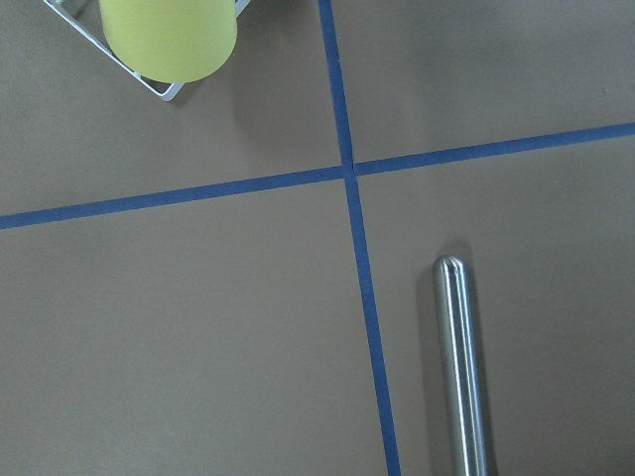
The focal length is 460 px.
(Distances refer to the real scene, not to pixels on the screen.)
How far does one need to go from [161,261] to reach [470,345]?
239mm

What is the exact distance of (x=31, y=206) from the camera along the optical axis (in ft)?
1.14

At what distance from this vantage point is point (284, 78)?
0.35 meters

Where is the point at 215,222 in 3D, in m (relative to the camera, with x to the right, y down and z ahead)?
(-0.077, -0.014, 0.350)

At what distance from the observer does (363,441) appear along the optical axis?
0.35m

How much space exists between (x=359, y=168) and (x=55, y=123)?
232mm

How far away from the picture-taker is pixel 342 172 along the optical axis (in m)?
0.35

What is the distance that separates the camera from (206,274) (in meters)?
0.35

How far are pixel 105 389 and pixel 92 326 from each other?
0.05 m

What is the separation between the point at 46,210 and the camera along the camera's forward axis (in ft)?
1.14

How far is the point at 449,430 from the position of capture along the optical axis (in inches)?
13.76

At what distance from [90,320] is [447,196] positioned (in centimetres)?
28.7

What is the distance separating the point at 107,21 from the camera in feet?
0.77

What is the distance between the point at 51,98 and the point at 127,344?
19.4 cm

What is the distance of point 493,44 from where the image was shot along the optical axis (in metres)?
0.35

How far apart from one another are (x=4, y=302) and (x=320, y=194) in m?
0.25

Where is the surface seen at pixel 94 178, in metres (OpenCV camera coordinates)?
(-0.168, -0.046, 0.347)

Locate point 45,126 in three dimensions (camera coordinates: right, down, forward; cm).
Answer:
(-20.5, -8.6, 34.6)
